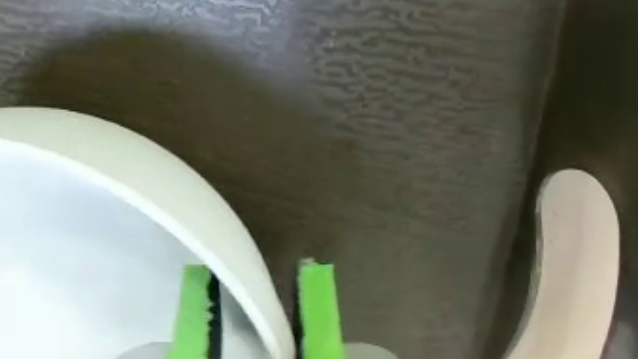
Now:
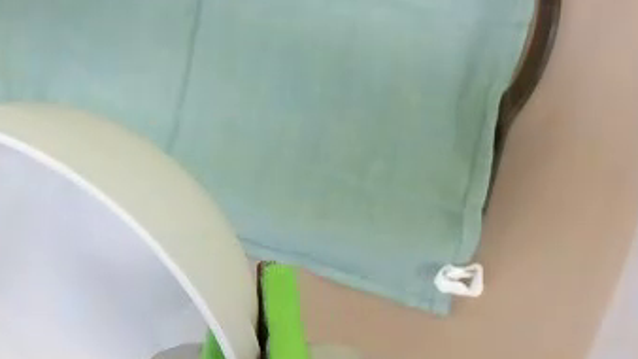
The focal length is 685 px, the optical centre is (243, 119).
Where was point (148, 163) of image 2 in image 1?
moved
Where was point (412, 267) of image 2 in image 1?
out of view
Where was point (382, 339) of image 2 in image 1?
out of view
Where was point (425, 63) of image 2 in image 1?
out of view
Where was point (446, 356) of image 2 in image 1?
out of view
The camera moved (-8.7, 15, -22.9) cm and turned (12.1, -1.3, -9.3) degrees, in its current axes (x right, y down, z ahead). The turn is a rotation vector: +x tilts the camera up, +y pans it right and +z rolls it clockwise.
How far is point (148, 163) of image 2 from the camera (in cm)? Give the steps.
Same point in image 1: it moved, so can't triangulate
Estimated depth ≈ 12.3 cm
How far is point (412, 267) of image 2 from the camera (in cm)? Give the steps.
Same point in image 1: out of view, so can't triangulate
Estimated depth ≈ 40.1 cm
